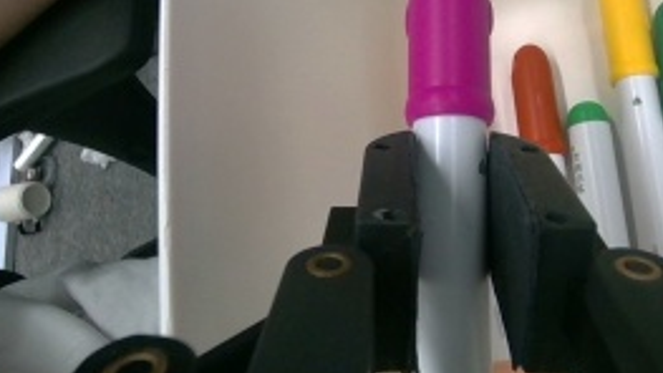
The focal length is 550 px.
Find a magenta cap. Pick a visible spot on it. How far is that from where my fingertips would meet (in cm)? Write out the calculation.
Where the fingertips would meet: pixel (438, 178), depth ≈ 11.2 cm
Magenta cap: pixel (447, 23), depth ≈ 10.4 cm
Ahead = object depth - fingertip depth = 10.4 - 11.2 = -0.8 cm
Right of the fingertips ≈ 0.1 cm
Down from the fingertips ≈ -3.0 cm
Distance = √(ahead² + right² + down²) = √((-0.8)² + 0.1² + (-3.0)²) = 3.1 cm
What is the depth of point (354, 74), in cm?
17.2
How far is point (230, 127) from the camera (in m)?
0.12
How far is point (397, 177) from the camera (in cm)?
8.7
